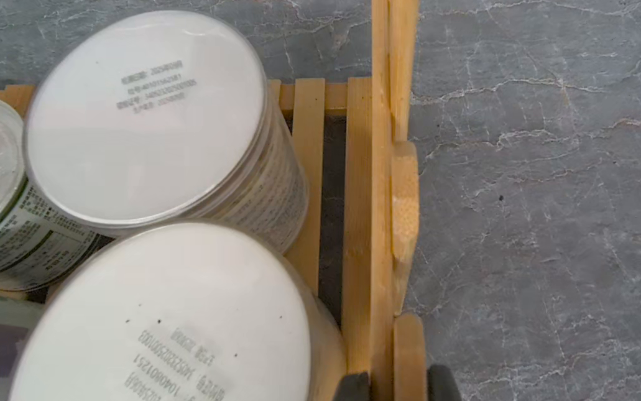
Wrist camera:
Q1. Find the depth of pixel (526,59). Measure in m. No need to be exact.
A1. approximately 0.29 m

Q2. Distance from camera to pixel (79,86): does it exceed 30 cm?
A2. no

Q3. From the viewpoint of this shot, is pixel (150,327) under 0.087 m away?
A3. no

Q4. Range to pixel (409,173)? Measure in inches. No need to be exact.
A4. approximately 4 in

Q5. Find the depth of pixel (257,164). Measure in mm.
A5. approximately 163 mm

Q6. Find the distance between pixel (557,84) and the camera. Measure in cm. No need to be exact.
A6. approximately 28 cm

